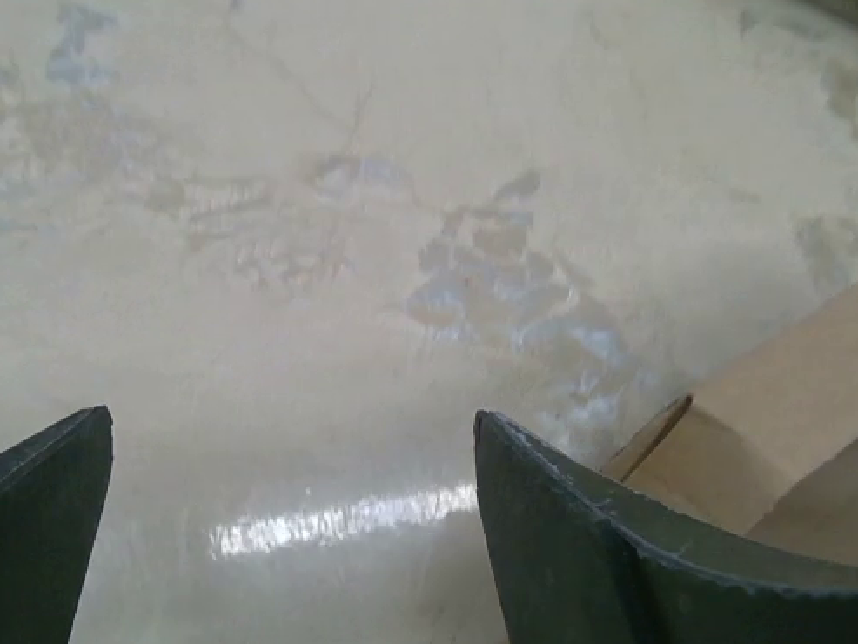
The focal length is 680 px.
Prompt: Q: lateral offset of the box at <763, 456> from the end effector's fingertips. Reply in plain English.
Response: Measured sideways from the fingers, the position of the box at <763, 456> is 10.1 cm to the right.

